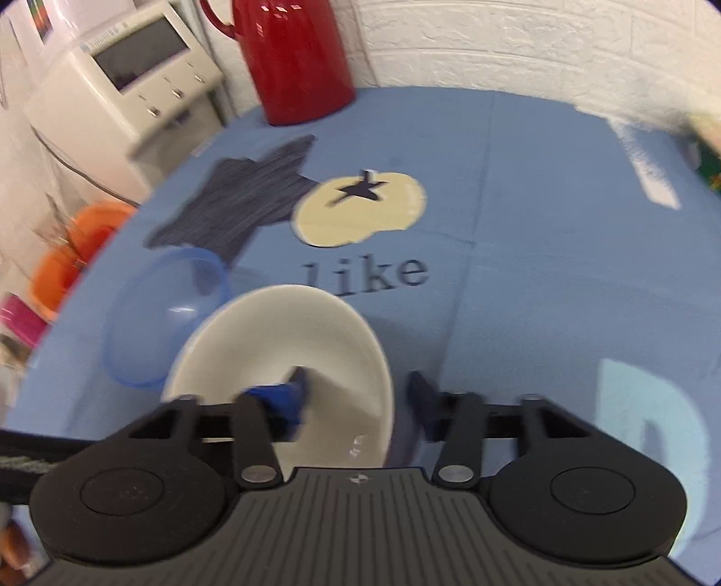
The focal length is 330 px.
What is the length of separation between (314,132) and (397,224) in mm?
215

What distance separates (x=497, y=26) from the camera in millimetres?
302

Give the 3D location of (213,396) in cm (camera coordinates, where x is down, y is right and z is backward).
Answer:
(4.6, -6.6, -13.6)

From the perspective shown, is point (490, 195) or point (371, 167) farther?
point (371, 167)

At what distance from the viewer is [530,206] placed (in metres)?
0.232

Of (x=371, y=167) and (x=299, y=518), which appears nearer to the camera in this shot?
(x=299, y=518)

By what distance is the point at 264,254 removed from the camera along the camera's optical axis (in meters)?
0.256

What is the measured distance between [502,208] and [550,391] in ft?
0.472

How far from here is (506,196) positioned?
0.799ft

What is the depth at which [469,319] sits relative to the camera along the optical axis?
187mm

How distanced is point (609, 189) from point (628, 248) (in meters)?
0.076

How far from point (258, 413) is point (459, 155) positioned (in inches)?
11.39

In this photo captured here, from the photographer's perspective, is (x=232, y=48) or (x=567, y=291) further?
(x=232, y=48)

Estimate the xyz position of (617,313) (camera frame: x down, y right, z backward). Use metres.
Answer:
(0.012, 0.160, -0.165)

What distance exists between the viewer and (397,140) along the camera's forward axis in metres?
0.325

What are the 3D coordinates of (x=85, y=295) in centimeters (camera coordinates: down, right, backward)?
(0.2, -31.7, -29.2)

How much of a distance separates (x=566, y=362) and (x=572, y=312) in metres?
0.034

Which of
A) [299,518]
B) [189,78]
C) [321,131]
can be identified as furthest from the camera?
[189,78]

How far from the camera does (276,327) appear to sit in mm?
148

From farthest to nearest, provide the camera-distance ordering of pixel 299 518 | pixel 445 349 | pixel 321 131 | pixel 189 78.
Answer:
pixel 189 78, pixel 321 131, pixel 445 349, pixel 299 518

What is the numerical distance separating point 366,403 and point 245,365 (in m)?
0.058

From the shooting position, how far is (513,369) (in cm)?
16.3

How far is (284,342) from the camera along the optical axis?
151 millimetres
